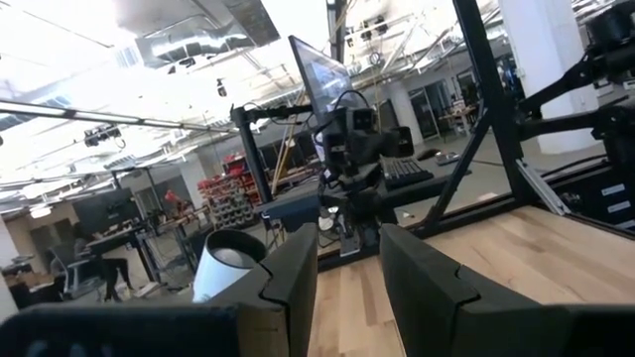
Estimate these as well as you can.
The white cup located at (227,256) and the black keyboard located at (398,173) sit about 76.3 centimetres from each other.
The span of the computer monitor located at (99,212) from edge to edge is 40.8 centimetres.
